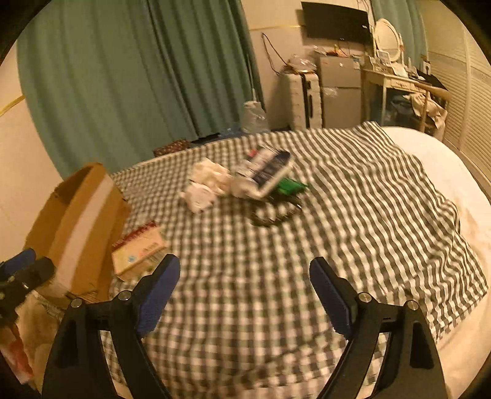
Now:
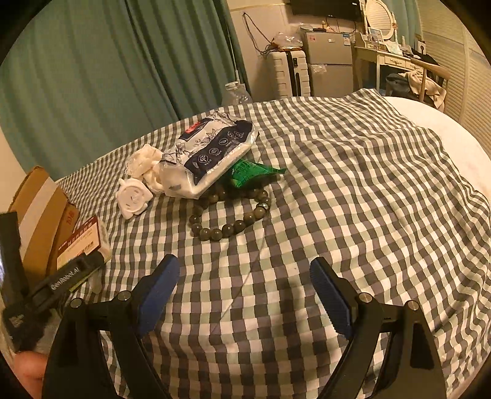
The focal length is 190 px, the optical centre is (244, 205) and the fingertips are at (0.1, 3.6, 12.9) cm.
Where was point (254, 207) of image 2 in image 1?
[292, 207]
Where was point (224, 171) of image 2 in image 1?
[275, 183]
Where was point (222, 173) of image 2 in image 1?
[275, 184]
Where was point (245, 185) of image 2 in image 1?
[288, 193]
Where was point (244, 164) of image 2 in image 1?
[286, 180]
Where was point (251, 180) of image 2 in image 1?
[292, 190]
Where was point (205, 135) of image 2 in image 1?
[261, 158]
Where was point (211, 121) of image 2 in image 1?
[263, 149]
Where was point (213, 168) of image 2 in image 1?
[269, 181]
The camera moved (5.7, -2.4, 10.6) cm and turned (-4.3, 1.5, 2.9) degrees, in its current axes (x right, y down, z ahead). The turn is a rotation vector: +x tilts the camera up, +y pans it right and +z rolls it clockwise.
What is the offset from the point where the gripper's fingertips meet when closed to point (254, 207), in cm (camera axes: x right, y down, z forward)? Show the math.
Same point in image 1: (292, 207)
Lens distortion: small
Corrected for the turn = (292, 207) rotated by (4.3, -1.5, -2.9) degrees = (287, 190)
Disparity in x = 287 - 254 = 33 px
Pixels from centre = 287 - 244 = 43 px
Depth = (focal length * move right - pixels from centre * move ahead) / disparity = (190 * 5.7 - 43 * 10.6) / 33 = (1083 - 455.8) / 33 = 627.2 / 33 = 19.0 cm
Right of the camera = (x - centre x) * depth / focal length = (254 - 244) * 19.0 / 190 = 1.0 cm
Down from the camera = (y - centre y) * depth / focal length = (207 - 205) * 19.0 / 190 = 0.2 cm
Offset = (right, down, depth) - fingertips = (1.0, 0.2, 19.0) - (0.1, 3.6, 12.9) = (0.9, -3.4, 6.1) cm
Would the fingertips close on that exact spot? no
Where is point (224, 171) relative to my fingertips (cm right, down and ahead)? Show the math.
Same point in image 1: (275, 183)
Lens distortion: small
Corrected for the turn = (275, 183) rotated by (4.3, -1.5, -2.9) degrees = (269, 167)
Disparity in x = 269 - 224 = 45 px
Pixels from centre = 269 - 244 = 25 px
Depth = (focal length * move right - pixels from centre * move ahead) / disparity = (190 * 5.7 - 25 * 10.6) / 45 = (1083 - 265) / 45 = 818 / 45 = 18.2 cm
Right of the camera = (x - centre x) * depth / focal length = (224 - 244) * 18.2 / 190 = -1.9 cm
Down from the camera = (y - centre y) * depth / focal length = (171 - 205) * 18.2 / 190 = -3.3 cm
Offset = (right, down, depth) - fingertips = (-1.9, -3.3, 18.2) - (0.1, 3.6, 12.9) = (-2.0, -6.9, 5.3) cm
Would the fingertips close on that exact spot? no
